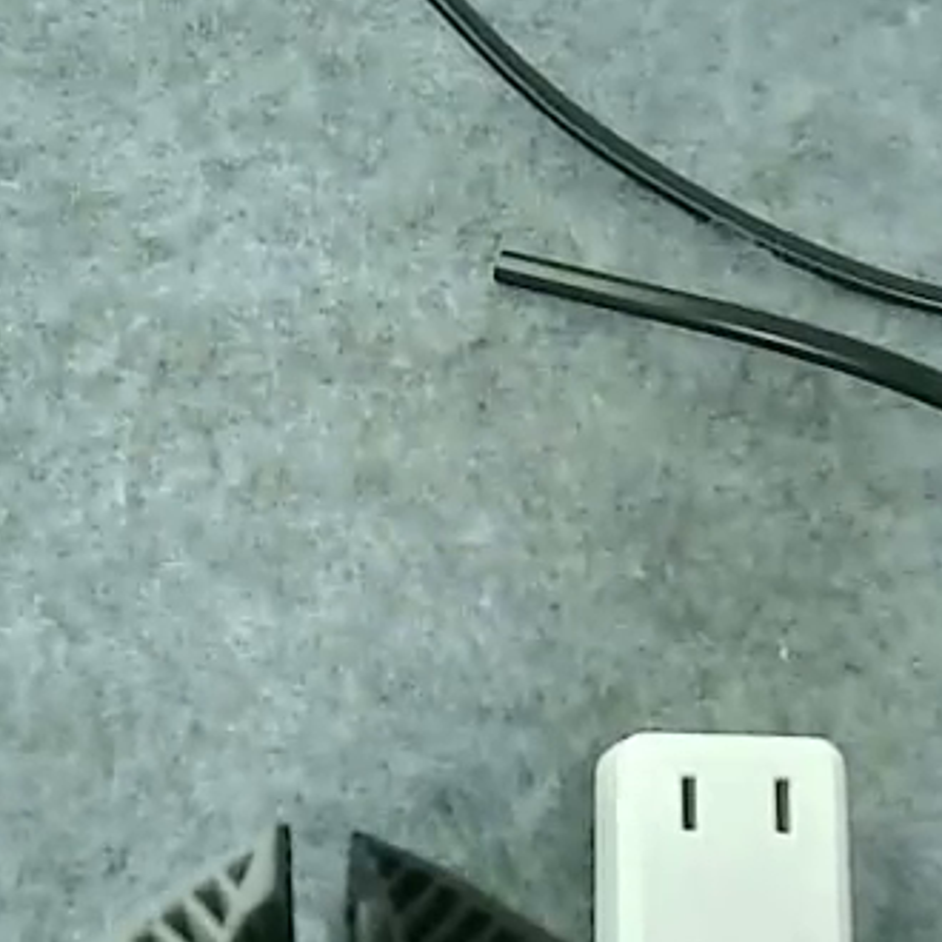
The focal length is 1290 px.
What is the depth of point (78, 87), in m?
0.220
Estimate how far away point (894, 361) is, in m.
0.208
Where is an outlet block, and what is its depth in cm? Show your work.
Location: (723, 914)
Opposite edges: (595, 933), (852, 933)
Span in the image = 852 - 595 = 257 px
Actual span ≈ 3.2 cm
Depth = focal length × actual span / span in the image = 1290 × 3.2 / 257 = 16.1 cm
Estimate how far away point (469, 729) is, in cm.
19.0
